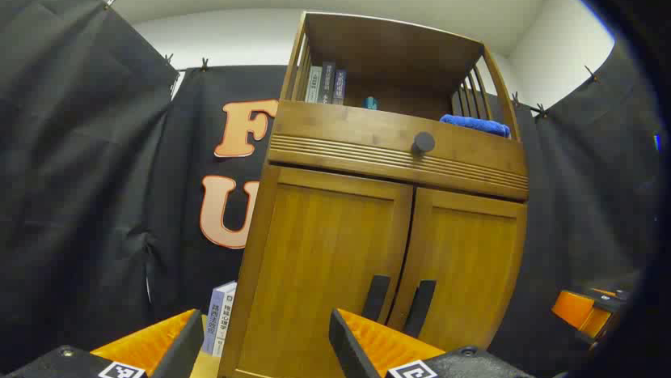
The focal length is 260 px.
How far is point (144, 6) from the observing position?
50.79 inches

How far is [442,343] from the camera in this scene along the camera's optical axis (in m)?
0.382

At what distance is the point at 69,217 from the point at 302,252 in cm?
76.8

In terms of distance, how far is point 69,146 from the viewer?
18.31 inches

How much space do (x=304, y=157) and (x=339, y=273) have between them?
8.67 inches

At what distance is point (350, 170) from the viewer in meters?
0.418

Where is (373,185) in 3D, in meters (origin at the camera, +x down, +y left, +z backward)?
(-0.006, -0.063, -0.417)

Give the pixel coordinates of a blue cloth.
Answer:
(475, 124)

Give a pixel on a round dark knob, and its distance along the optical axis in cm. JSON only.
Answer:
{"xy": [423, 142], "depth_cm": 40.9}

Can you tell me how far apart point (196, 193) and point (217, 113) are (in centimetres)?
42.4

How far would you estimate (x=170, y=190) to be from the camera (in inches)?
37.58

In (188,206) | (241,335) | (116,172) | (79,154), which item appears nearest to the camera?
(241,335)

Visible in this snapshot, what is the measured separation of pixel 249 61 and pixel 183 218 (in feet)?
3.231

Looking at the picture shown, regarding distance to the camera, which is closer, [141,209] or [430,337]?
[430,337]

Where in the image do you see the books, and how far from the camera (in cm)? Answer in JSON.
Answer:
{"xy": [220, 318], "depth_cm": 54.5}

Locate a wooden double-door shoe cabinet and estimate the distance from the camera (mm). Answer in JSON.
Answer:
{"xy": [376, 247], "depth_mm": 405}

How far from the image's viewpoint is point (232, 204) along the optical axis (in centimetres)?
97.3

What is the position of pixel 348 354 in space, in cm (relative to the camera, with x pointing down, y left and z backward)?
(9.4, -1.3, -10.8)

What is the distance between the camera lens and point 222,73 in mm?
1089

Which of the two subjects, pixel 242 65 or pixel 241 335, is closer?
pixel 241 335

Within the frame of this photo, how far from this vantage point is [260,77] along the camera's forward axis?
1.074 m
